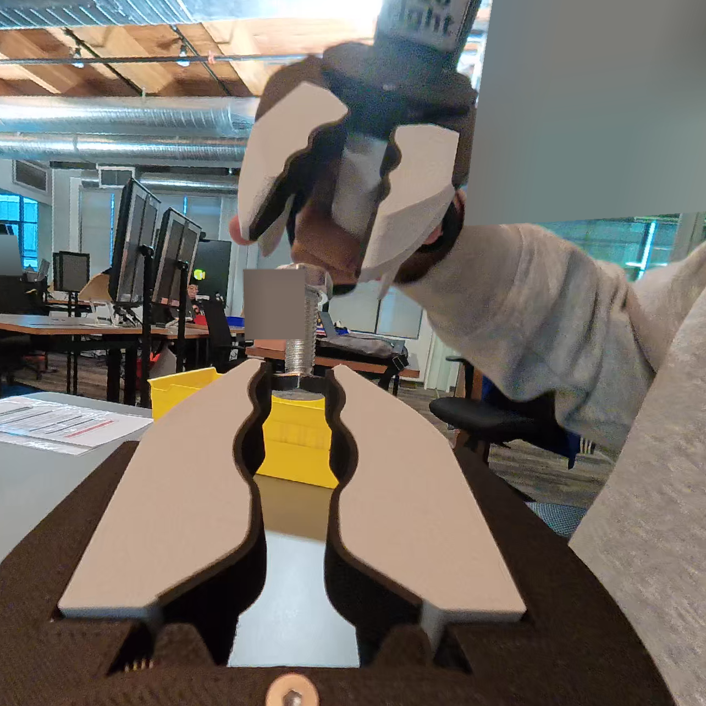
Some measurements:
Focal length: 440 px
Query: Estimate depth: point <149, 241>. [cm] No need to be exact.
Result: 129
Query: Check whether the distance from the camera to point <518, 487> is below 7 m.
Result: yes
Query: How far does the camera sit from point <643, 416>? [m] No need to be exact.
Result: 0.28
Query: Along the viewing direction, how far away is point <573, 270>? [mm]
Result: 339
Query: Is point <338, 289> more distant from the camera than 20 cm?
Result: yes
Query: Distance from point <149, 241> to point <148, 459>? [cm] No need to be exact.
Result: 138
